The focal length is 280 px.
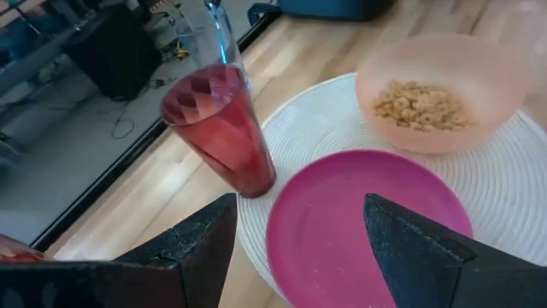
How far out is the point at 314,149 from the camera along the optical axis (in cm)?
38.7

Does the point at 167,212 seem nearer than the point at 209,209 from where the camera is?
No

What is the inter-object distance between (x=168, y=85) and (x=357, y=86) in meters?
2.37

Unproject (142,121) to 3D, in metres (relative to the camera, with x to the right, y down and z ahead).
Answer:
(-1.060, -0.283, 2.184)

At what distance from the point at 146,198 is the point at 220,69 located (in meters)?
0.25

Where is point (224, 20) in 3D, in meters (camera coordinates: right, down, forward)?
(-0.079, -0.208, 0.422)

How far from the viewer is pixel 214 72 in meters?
0.29

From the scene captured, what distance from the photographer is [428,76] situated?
383 mm

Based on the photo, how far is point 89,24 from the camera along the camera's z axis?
7.138 ft

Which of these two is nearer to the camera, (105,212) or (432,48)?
(432,48)

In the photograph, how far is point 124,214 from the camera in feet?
1.39

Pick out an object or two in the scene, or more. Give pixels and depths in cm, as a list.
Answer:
- magenta bowl (329, 227): 30.7 cm

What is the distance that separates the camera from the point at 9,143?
103.01 inches

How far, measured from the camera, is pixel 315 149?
38.7cm

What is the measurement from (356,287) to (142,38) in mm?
2849

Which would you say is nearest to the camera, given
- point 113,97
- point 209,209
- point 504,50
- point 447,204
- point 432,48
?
point 209,209

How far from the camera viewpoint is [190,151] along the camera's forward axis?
0.46 meters

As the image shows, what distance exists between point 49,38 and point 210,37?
9.276ft
